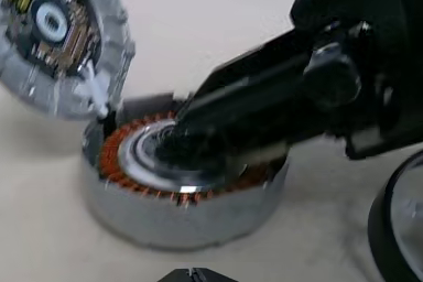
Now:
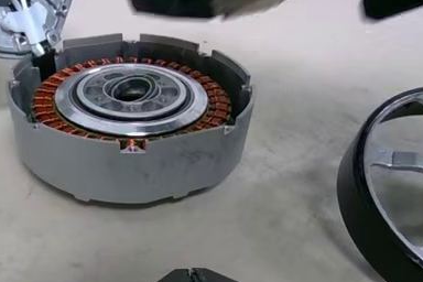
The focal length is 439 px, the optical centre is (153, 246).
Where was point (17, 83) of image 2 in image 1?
[86, 143]
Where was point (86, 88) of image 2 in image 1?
[144, 146]
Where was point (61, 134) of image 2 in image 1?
[124, 190]
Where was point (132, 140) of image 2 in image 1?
[185, 195]
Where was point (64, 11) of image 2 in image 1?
[123, 75]
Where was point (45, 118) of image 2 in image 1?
[111, 173]
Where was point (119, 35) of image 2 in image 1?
[170, 96]
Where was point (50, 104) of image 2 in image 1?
[114, 159]
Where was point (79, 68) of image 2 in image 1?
[137, 124]
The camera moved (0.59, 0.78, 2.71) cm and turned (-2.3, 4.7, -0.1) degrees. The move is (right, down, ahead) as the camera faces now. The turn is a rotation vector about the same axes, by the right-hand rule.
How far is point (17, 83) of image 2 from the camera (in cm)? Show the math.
In image 1: (86, 143)
Lens distortion: small
Corrected for the turn = (86, 143) rotated by (2.3, -4.7, 0.1) degrees = (48, 122)
Shift in y = 122 − 83 = 39 px
Pixels from centre = 122 − 246 = -124 px
Depth = (focal length × move down − pixels from centre × move ahead) ÷ shift = (439 × 0.78 − (-124) × 2.71) ÷ 39 = (342.42 − (-336.04)) ÷ 39 = 678.46 ÷ 39 = 17.4 cm
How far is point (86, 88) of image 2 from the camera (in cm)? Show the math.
In image 1: (144, 146)
Lens distortion: small
Corrected for the turn = (144, 146) rotated by (2.3, -4.7, 0.1) degrees = (108, 127)
Shift in y = 127 − 88 = 39 px
Pixels from centre = 127 − 246 = -119 px
Depth = (focal length × move down − pixels from centre × move ahead) ÷ shift = (439 × 0.78 − (-119) × 2.71) ÷ 39 = (342.42 − (-322.49)) ÷ 39 = 664.91 ÷ 39 = 17.0 cm
